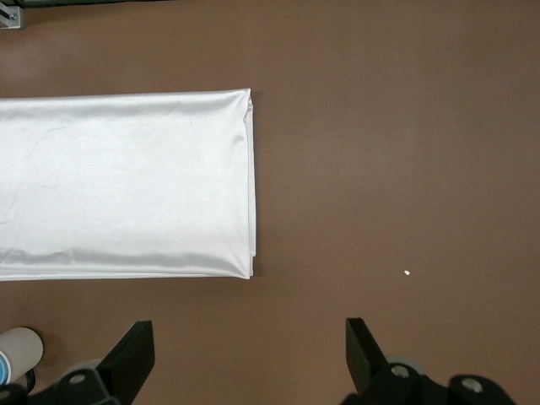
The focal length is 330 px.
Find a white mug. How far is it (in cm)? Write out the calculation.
Location: (21, 345)
Edges: (21, 327), (21, 375)
Apparent size = 375 - 327 = 48 px
Physical size ≈ 8.5 cm
Distance from the camera = focal length * physical size / apparent size = 330 * 8.5 / 48 = 58.4 cm
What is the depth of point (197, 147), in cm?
60.8
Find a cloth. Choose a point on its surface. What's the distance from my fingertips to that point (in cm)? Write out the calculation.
Where the fingertips would meet: at (250, 322), depth ≈ 16.4 cm
Cloth: at (130, 186), depth ≈ 61.9 cm
Forward = object depth - fingertip depth = 61.9 - 16.4 = 45.5 cm
Right of the fingertips ≈ -25.9 cm
Down from the fingertips ≈ -9.4 cm
Total distance = sqrt(forward^2 + right^2 + down^2) = sqrt(45.5^2 + (-25.9)^2 + (-9.4)^2) = 53.2 cm
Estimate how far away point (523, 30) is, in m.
0.574
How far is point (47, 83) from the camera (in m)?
0.623
